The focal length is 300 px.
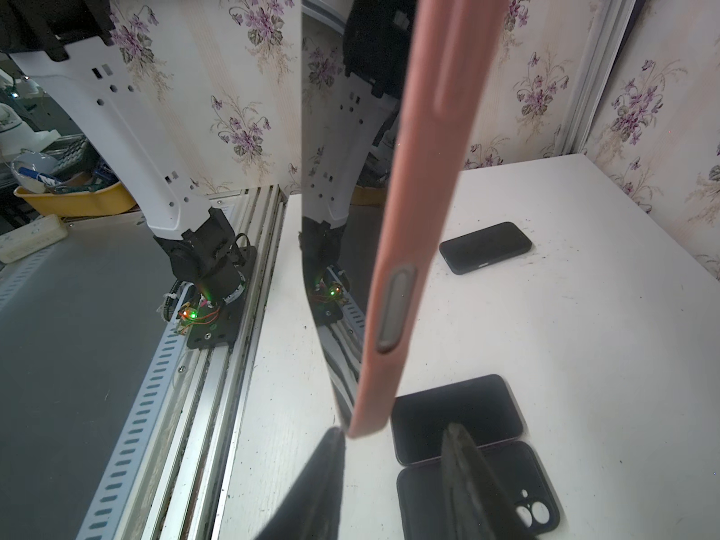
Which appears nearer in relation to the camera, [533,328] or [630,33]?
[533,328]

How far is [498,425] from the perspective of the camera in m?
0.333

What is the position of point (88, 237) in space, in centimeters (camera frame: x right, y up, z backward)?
(-58.3, 6.7, -72.4)

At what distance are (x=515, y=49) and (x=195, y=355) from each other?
786 mm

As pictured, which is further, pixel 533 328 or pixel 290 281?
pixel 290 281

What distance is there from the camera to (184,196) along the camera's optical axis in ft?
1.351

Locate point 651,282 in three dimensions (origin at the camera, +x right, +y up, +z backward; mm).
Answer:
(449, -18, -421)

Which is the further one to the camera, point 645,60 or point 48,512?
point 645,60

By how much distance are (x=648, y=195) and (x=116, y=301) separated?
0.996 m

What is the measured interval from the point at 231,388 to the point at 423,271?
445mm

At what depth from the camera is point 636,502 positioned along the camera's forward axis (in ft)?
0.893

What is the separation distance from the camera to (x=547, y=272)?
46.6cm

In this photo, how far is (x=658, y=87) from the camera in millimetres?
506

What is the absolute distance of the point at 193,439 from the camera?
1.300 ft

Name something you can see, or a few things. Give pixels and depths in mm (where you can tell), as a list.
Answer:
- black case (420, 500): 307 mm
- bare phone (458, 416)

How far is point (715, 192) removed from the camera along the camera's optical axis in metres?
0.421

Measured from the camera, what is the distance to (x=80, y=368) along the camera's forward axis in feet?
1.628

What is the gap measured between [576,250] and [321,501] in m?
0.573
